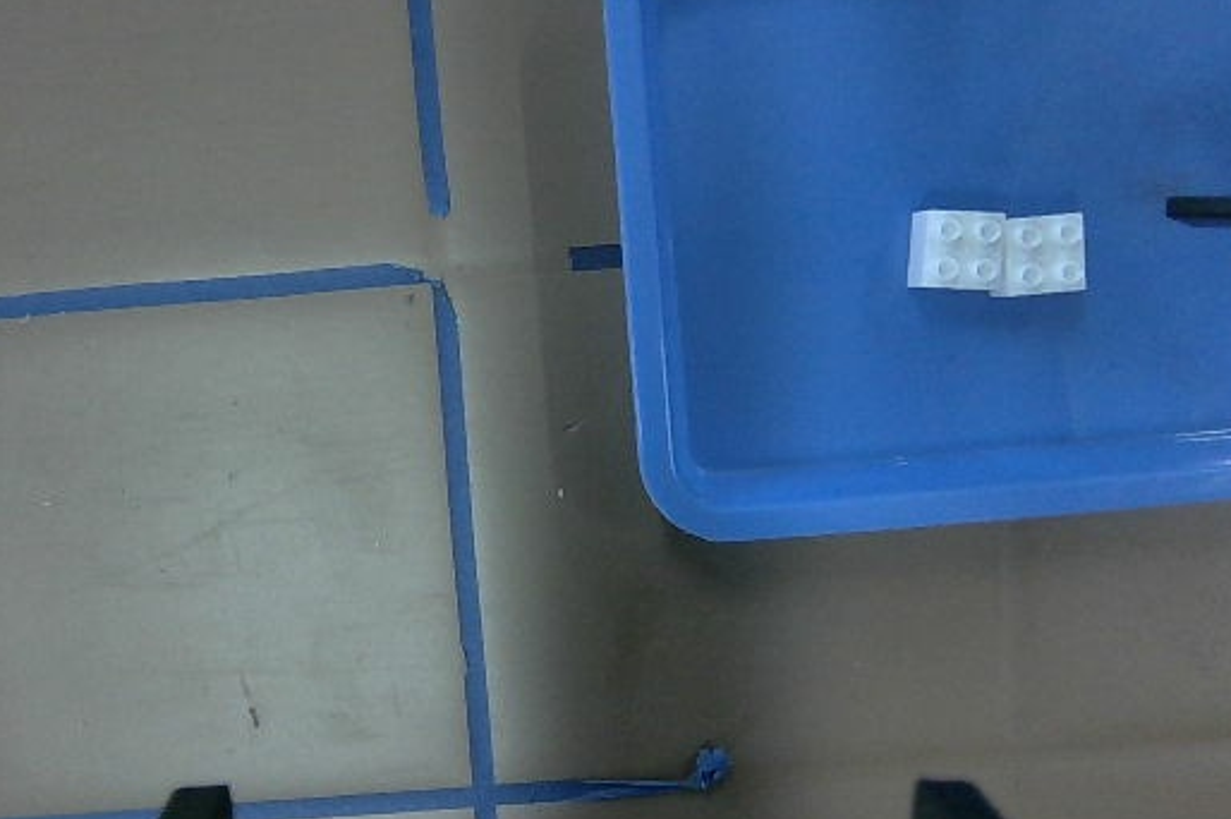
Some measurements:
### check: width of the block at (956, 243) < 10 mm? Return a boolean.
False

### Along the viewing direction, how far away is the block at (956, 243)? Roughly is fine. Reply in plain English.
Estimated at 460 mm.

